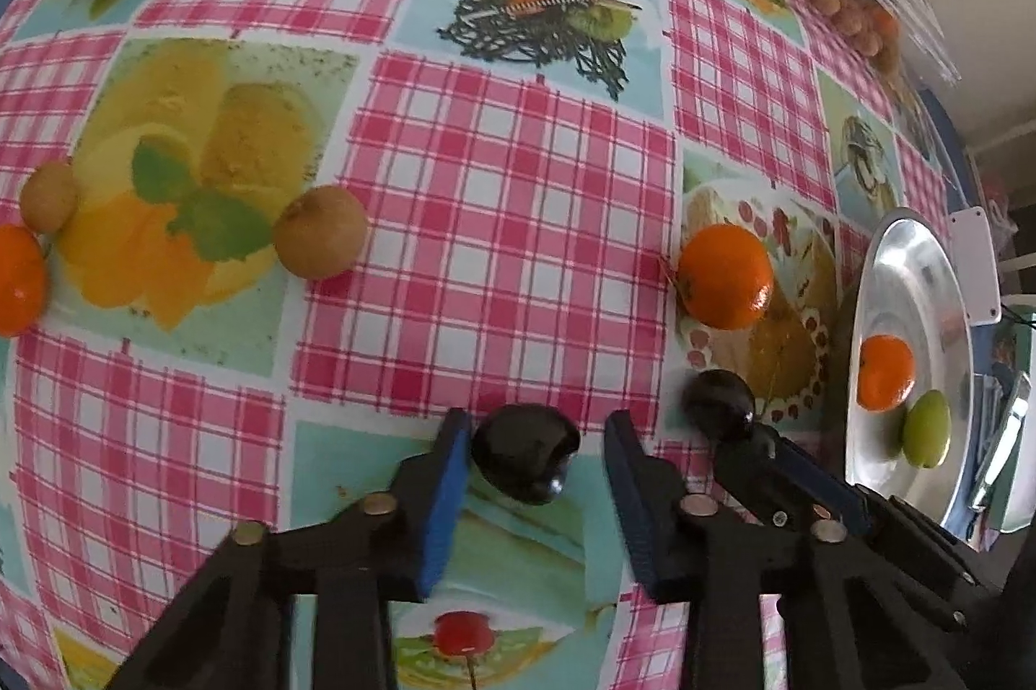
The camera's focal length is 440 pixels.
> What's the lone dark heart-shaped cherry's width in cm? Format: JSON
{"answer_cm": 3}
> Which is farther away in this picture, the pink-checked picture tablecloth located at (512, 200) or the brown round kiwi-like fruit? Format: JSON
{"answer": "pink-checked picture tablecloth"}
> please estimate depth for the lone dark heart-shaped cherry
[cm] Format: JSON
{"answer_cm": 11}
